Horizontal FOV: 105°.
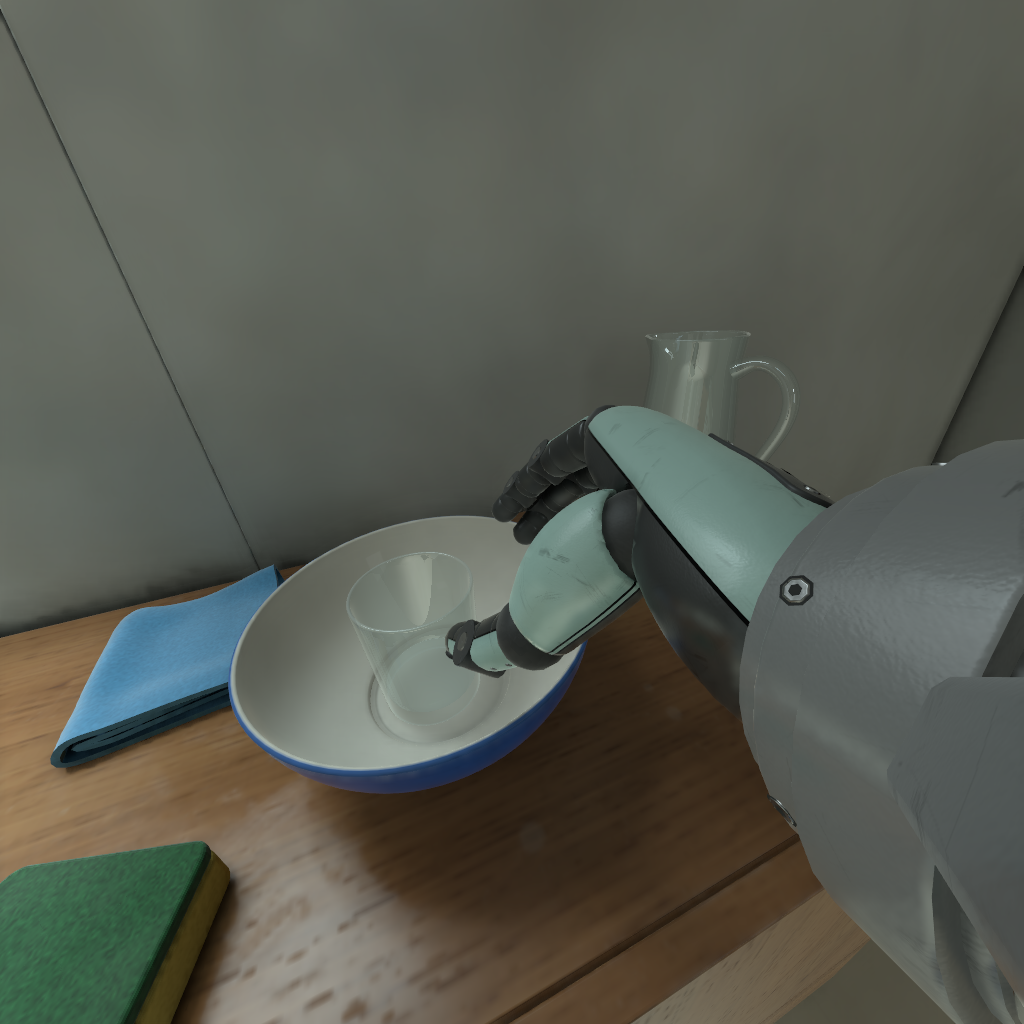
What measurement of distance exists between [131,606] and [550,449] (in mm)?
506

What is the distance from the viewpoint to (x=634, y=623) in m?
0.34

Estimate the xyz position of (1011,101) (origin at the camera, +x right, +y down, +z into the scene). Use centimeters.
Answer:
(71.2, -58.5, 55.5)

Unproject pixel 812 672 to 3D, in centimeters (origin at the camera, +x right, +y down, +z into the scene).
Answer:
(3.2, 1.7, 4.1)

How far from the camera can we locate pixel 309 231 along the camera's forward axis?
13.75 inches

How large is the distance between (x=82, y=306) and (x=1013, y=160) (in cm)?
122.2

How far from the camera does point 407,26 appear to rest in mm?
317

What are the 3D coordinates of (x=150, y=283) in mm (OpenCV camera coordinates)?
(-304, -192, 328)

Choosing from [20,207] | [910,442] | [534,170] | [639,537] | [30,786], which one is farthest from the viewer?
[910,442]

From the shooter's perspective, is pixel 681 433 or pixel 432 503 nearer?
pixel 681 433

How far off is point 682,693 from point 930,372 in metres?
0.93

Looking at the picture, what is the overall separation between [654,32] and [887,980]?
1.38 metres

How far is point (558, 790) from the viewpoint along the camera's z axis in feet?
0.76

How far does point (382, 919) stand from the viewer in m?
0.19

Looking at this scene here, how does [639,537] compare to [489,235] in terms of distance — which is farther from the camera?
[489,235]

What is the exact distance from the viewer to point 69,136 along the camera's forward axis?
11.08 inches

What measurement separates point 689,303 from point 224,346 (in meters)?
0.54

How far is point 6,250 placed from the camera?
0.29 meters

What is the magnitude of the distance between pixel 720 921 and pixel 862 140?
2.687ft

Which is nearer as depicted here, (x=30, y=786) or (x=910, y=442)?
(x=30, y=786)

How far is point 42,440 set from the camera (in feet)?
1.13

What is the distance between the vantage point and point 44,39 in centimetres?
26.1

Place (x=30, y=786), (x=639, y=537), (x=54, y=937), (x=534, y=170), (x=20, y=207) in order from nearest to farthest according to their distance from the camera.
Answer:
(x=639, y=537)
(x=54, y=937)
(x=30, y=786)
(x=20, y=207)
(x=534, y=170)
